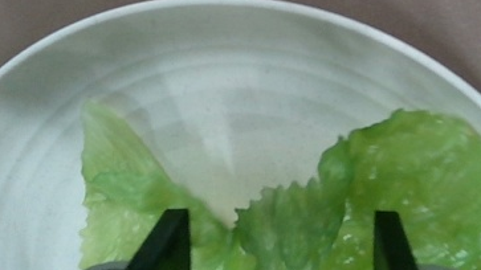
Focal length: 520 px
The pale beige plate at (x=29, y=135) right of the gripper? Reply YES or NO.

NO

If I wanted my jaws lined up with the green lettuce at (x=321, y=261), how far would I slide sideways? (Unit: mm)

right: 13 mm

